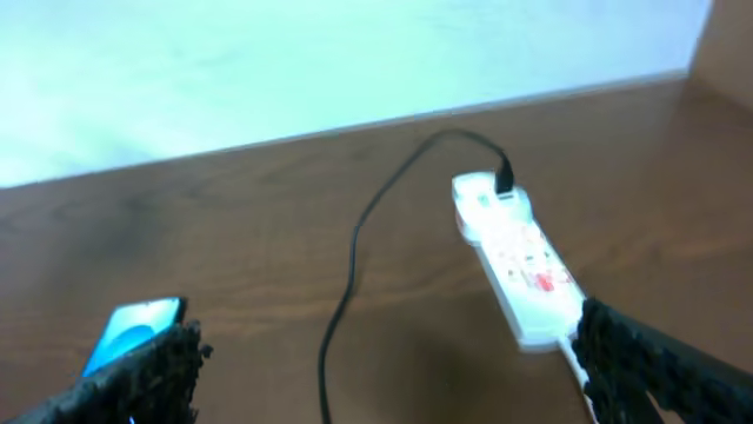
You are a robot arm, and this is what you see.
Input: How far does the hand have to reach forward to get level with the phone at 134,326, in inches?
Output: About 8 inches.
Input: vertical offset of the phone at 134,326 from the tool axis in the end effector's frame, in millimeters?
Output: 184 millimeters down.
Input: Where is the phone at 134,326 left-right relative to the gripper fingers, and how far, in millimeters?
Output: 233 millimeters left.
